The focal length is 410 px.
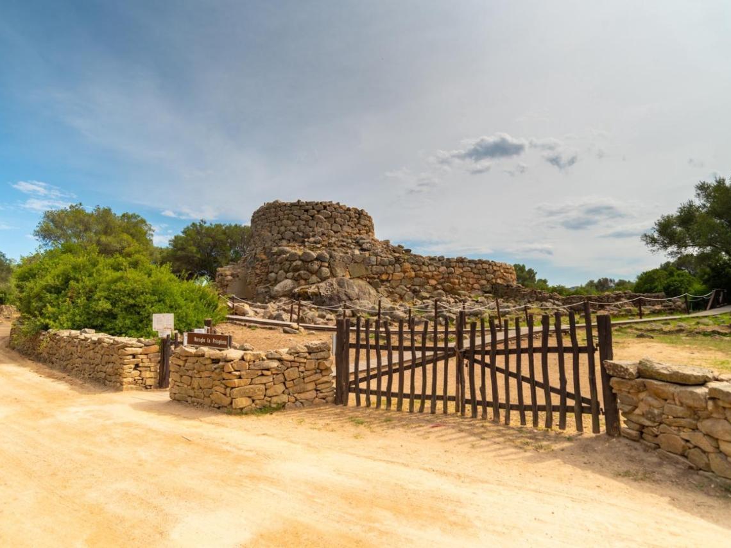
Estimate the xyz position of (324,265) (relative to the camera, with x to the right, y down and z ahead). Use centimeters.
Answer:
(-216, -42, 2146)

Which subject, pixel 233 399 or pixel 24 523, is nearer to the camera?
pixel 24 523

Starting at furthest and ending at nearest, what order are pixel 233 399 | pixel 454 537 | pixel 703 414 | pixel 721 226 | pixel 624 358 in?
pixel 721 226 > pixel 624 358 > pixel 233 399 > pixel 703 414 > pixel 454 537

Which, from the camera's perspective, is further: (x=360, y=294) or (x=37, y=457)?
(x=360, y=294)

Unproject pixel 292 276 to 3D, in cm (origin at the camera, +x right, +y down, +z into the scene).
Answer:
(-383, 15, 2149)

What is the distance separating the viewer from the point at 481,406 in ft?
21.7

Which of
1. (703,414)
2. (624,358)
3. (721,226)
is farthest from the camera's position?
(721,226)

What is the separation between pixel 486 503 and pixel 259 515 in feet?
7.07

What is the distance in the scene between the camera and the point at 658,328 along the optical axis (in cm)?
1431

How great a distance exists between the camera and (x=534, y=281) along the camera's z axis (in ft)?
145

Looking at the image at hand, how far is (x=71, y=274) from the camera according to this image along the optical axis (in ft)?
46.8

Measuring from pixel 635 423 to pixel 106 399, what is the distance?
944cm

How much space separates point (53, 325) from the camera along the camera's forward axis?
12870 millimetres

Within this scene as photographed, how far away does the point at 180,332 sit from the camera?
11736 millimetres

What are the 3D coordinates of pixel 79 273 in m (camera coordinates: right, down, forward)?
(-10.03, -0.03, 14.34)

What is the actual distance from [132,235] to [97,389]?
22208 mm

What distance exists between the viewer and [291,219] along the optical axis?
2437 cm

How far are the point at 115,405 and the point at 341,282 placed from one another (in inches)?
525

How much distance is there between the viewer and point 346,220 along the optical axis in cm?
2495

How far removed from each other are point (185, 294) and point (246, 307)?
18.5 ft

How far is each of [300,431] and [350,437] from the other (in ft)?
2.75

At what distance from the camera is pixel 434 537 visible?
3.34 meters

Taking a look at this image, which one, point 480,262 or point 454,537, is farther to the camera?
point 480,262
